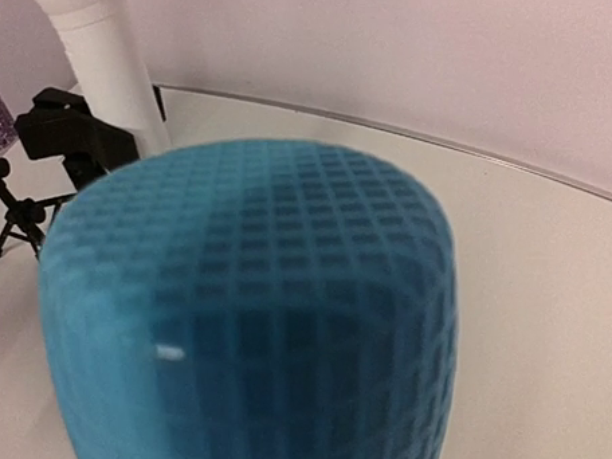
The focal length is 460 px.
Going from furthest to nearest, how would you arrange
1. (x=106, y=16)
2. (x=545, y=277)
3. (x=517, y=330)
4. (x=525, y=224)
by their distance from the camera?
(x=525, y=224)
(x=545, y=277)
(x=517, y=330)
(x=106, y=16)

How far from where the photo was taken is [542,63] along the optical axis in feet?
1.464

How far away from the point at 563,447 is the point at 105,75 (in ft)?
1.416

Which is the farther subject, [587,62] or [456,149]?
[456,149]

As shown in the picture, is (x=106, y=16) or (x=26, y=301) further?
(x=26, y=301)

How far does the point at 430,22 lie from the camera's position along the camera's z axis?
478 millimetres

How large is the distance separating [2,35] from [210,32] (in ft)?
1.235

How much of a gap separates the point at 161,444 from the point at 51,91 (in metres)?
0.254

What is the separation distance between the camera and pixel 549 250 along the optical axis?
0.454 meters

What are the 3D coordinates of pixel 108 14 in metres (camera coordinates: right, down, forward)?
(-0.082, -0.094, 0.170)

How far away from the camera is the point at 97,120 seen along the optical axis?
20.7 centimetres

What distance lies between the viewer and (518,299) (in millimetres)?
424

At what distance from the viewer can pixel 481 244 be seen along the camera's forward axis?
1.534 feet

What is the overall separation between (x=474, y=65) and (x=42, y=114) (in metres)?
0.454

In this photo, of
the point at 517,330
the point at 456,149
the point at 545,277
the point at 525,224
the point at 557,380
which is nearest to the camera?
the point at 557,380

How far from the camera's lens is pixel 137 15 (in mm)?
654

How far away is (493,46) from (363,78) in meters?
0.181

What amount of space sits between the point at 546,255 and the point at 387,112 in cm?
28.3

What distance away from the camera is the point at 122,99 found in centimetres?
20.1

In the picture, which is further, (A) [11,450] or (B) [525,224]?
(B) [525,224]

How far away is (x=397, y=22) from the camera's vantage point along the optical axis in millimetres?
496

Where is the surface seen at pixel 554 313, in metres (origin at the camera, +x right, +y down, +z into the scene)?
(0.249, 0.078, 0.409)

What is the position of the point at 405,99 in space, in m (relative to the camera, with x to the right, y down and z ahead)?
(0.131, -0.169, 0.577)
